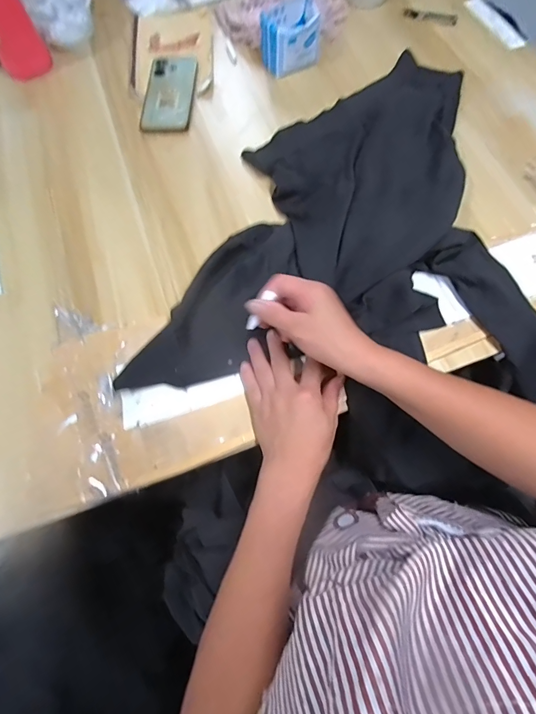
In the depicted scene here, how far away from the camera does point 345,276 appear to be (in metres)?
0.449

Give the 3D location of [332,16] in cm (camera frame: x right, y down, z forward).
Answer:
(11.7, -61.8, 70.7)

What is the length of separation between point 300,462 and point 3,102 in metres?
0.781

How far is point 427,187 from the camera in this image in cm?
51.1

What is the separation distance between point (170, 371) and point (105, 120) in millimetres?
474

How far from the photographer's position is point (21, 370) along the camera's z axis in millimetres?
463

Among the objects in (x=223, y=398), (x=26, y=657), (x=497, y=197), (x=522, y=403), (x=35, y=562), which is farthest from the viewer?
(x=35, y=562)

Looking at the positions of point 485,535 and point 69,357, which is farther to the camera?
point 69,357

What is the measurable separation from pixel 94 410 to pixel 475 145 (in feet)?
2.131

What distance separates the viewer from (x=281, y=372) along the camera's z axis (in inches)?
16.61

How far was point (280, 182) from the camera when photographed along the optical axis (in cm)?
55.2

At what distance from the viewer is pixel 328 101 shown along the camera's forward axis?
631 millimetres

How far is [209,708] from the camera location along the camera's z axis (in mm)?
304

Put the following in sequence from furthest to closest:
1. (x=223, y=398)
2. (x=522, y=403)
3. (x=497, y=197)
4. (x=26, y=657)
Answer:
1. (x=26, y=657)
2. (x=497, y=197)
3. (x=223, y=398)
4. (x=522, y=403)

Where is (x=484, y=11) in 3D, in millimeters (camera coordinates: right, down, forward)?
(401, -639, 721)

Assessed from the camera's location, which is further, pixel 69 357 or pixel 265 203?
pixel 265 203

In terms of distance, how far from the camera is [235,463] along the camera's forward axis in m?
0.473

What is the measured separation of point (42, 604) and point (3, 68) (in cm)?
95.9

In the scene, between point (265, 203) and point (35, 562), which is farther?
point (35, 562)

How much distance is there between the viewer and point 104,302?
19.64 inches

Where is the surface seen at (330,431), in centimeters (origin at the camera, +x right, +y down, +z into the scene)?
(6.3, 7.5, 39.5)

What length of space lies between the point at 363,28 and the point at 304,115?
26.9cm

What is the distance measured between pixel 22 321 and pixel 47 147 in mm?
318
